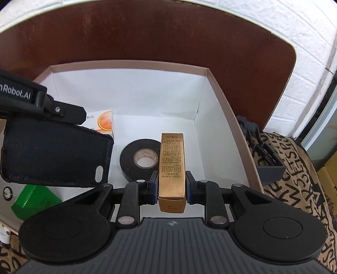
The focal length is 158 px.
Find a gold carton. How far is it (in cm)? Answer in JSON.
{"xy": [172, 166], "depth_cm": 12.5}
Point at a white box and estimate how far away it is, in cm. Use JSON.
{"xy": [223, 101], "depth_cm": 18.6}
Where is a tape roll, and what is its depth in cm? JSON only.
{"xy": [140, 159], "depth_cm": 22.5}
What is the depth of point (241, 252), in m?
0.04
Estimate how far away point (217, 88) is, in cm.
20.6
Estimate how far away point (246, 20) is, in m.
0.19
